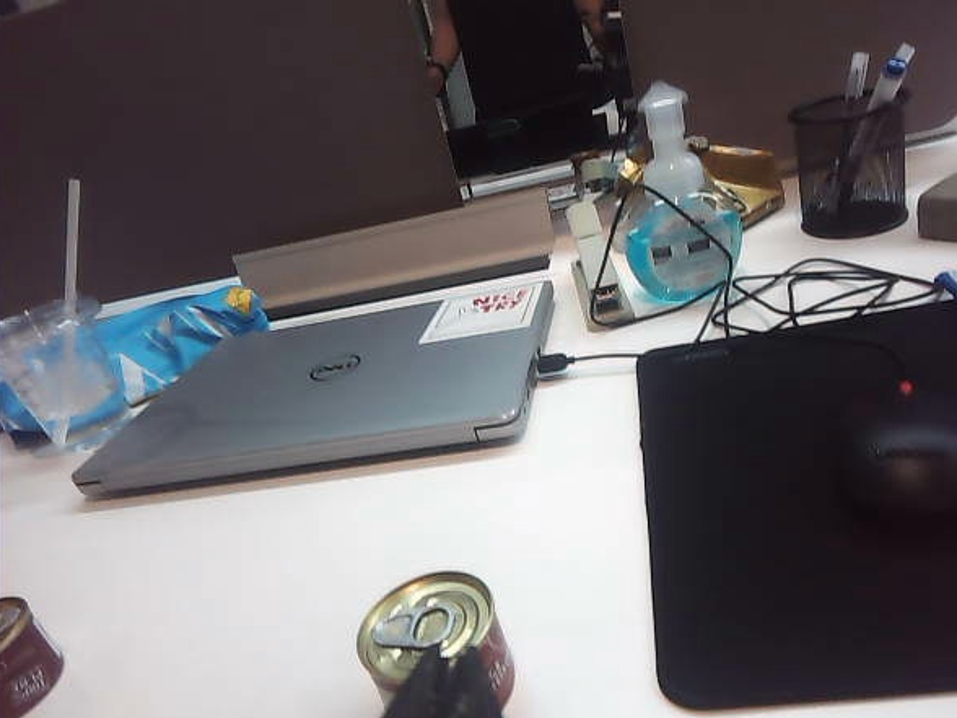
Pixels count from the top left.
how much do we shift the wrist sideways to center the fingers on the mouse at pixel [915, 453]
No need to be exact. Spell it out.
Answer:
right: seventeen centimetres
The mouse at pixel [915, 453] is how far from the camera? No need to be exact. Spell it out.
Answer:
thirty-one centimetres
